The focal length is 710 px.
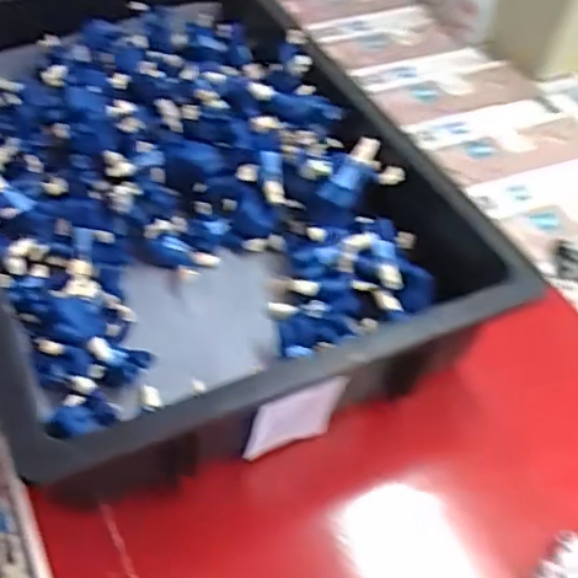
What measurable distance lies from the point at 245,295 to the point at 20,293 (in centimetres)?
15.6

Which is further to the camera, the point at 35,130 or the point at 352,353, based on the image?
the point at 35,130

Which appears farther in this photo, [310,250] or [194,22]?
[194,22]

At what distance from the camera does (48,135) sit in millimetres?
521

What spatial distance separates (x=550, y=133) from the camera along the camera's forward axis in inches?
28.04

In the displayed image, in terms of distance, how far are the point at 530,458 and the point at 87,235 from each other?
0.334 metres

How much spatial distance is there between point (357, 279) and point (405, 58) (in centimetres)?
38.3

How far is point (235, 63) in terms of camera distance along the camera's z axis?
25.75 inches

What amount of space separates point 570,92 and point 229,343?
478mm

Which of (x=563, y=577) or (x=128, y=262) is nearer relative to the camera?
(x=563, y=577)

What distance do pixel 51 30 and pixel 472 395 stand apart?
472 mm

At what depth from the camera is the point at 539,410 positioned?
0.485m

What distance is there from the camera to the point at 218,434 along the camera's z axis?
16.46 inches

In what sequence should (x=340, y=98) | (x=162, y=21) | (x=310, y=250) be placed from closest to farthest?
1. (x=310, y=250)
2. (x=340, y=98)
3. (x=162, y=21)

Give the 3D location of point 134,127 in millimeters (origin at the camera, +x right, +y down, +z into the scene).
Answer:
(-118, -123, 538)

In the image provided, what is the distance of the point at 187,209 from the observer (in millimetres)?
536

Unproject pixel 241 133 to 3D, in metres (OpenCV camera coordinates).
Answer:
(-0.036, -0.118, 0.541)

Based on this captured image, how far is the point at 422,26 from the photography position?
0.856 metres

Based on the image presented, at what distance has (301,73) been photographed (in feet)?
1.863

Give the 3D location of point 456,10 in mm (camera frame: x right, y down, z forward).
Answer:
(185, -309, 814)

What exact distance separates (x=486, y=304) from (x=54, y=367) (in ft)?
0.857

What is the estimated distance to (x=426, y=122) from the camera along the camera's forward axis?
70.8 cm

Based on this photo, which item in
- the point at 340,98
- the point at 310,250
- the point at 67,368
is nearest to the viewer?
the point at 67,368
